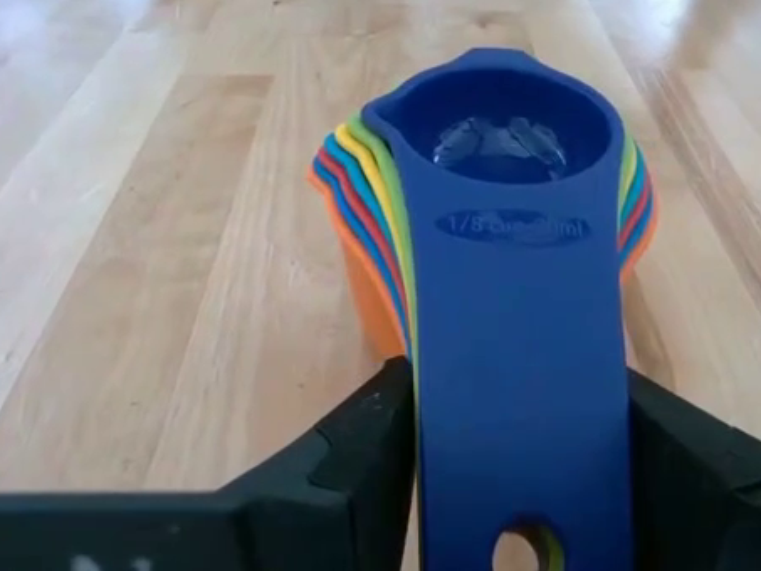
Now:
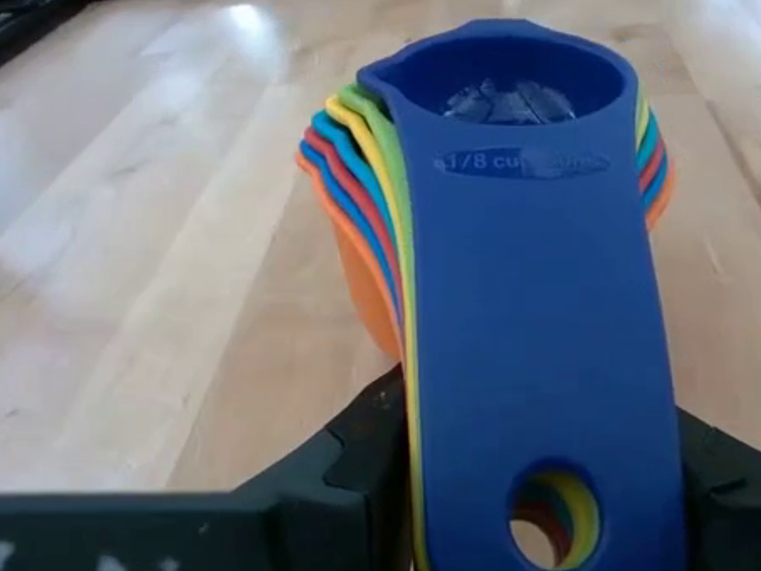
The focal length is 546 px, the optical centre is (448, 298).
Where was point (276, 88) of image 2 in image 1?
[131, 35]
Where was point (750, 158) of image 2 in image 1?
hidden
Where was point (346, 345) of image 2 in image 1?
[187, 301]
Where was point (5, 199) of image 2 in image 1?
out of view
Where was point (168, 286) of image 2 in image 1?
out of view
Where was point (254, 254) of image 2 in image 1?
[95, 209]
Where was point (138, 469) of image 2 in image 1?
out of view
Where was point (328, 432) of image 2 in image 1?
on the gripper
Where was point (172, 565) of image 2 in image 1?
on the gripper
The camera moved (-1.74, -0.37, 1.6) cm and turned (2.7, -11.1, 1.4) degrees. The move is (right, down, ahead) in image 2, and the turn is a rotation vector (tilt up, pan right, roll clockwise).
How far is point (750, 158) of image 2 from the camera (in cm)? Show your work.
Match in image 1: hidden, so can't triangulate
Estimated depth: about 21.9 cm
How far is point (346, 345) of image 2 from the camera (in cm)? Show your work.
Match in image 1: (187, 301)
Lens distortion: small
With the camera's turn undone = (187, 301) rotated by (-2.7, 11.1, -1.4) degrees = (307, 330)
Parallax in x = 307 - 346 = -39 px
Pixels from centre = 307 - 448 = -141 px
Depth = (focal length * move right - pixels from centre * move ahead) / parallax = (546 * (-1.74) - (-141) * 1.6) / (-39) = (-950.04 - (-225.6)) / (-39) = -724.44 / (-39) = 18.6 cm
